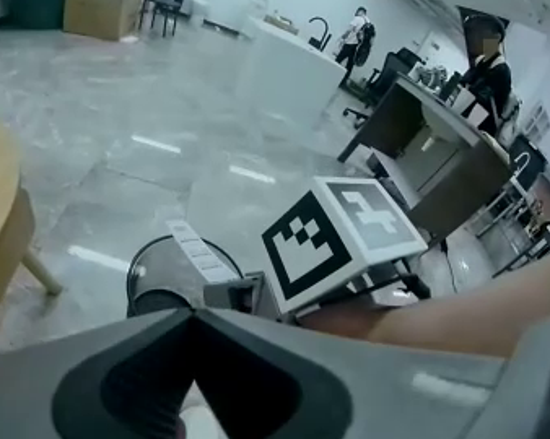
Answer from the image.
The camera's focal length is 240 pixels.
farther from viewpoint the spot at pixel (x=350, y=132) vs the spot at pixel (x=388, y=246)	The spot at pixel (x=350, y=132).
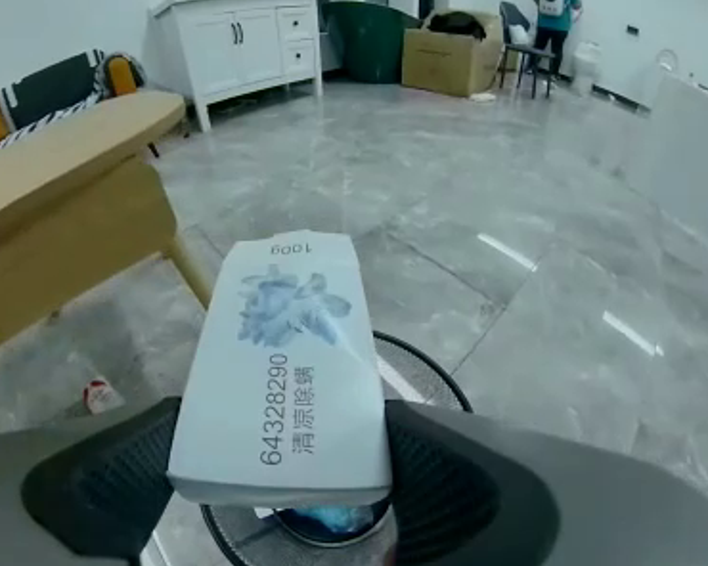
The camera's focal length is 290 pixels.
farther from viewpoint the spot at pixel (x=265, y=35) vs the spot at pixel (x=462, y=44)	The spot at pixel (x=462, y=44).
